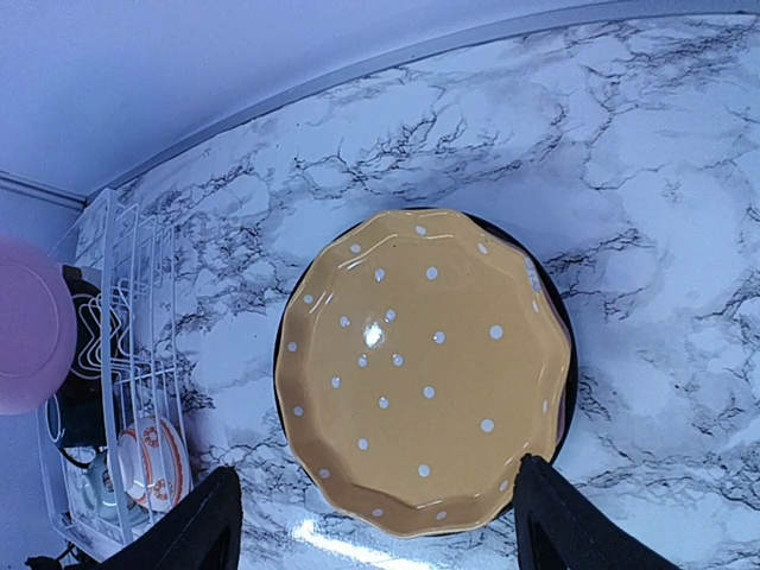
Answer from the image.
The gap from the gripper tips to the yellow dotted plate seen at (422, 368) is around 5.6 in.
